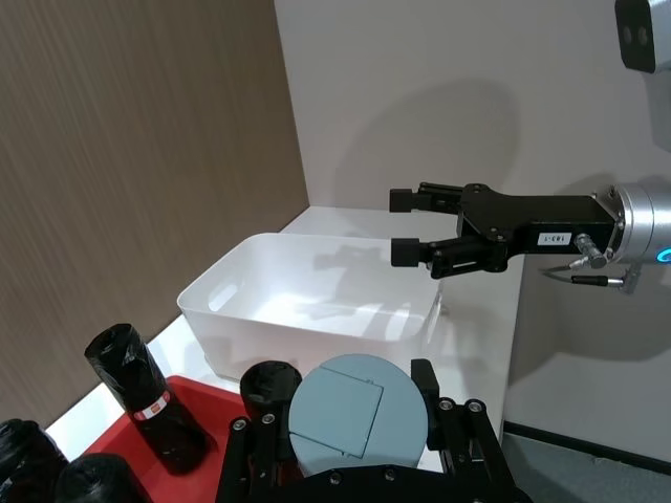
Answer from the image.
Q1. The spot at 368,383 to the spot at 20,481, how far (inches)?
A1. 10.7 inches

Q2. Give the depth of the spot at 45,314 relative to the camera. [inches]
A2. 18.8 inches

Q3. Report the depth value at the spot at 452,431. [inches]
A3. 5.8 inches

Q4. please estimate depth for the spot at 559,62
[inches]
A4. 25.7 inches

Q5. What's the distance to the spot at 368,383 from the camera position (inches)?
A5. 6.0 inches

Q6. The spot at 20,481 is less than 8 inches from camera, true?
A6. nope

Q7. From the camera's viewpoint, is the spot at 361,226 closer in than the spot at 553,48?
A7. nope

